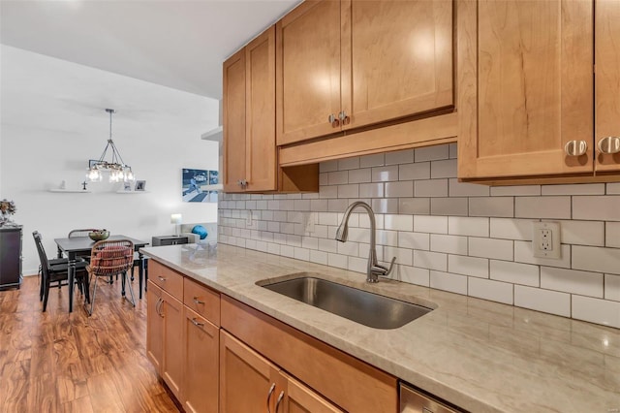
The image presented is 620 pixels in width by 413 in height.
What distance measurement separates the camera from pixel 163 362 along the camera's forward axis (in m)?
1.99

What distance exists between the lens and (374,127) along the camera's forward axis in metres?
1.22

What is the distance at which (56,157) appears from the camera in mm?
5270

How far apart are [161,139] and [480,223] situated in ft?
20.3

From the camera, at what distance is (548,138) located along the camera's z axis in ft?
2.60

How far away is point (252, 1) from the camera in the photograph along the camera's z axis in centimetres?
159

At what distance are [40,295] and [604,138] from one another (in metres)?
5.40

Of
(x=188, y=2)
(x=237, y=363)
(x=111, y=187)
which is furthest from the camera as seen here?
(x=111, y=187)

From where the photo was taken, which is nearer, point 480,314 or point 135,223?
point 480,314

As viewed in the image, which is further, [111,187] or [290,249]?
[111,187]

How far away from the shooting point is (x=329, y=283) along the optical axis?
1.56m

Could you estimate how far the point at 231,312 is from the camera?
135cm

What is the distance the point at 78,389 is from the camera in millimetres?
2090

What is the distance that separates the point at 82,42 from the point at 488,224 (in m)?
2.46

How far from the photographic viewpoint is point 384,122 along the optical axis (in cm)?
118

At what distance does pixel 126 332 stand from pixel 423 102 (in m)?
3.26

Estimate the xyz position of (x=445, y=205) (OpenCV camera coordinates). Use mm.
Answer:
(555, -6, 1301)

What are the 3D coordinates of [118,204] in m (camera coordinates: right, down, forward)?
(-3.51, -0.04, 5.81)

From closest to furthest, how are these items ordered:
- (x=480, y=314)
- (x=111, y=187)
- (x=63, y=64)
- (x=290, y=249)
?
1. (x=480, y=314)
2. (x=290, y=249)
3. (x=63, y=64)
4. (x=111, y=187)

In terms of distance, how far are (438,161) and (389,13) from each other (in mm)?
594

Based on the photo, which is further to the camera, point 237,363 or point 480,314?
point 237,363

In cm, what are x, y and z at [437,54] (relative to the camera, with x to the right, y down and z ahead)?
(41, -49, 102)

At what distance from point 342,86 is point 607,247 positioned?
1046 mm
